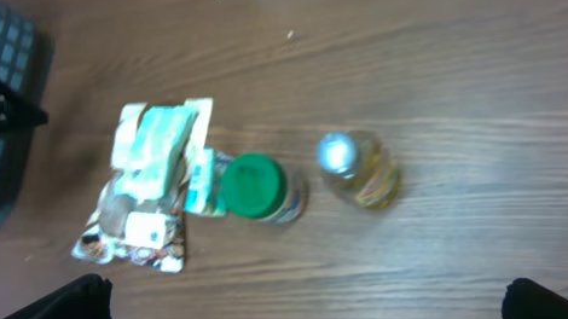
> Along the line the hand is pointing, how far ahead of the fingertips does the bottle near x=359, y=166 lie? Answer in inches.
7.8 inches.
> Could you work out how far sideways the hand has to go to line up with the bottle near x=359, y=166? Answer in inches.
1.2 inches to the right.
